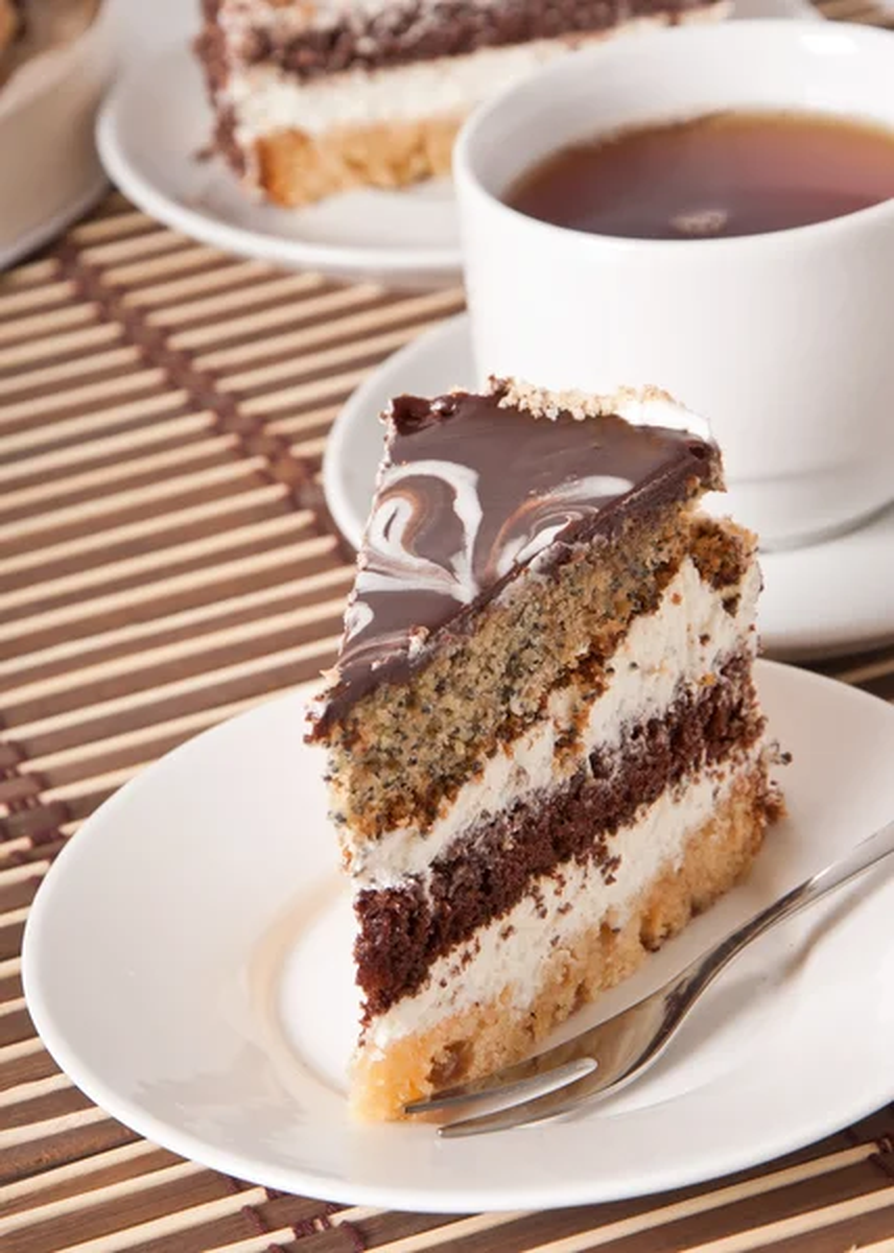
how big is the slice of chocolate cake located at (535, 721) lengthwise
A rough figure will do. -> 12cm
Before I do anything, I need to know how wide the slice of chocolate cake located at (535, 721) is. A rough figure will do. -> 8cm
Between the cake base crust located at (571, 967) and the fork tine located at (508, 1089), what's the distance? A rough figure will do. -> 4cm
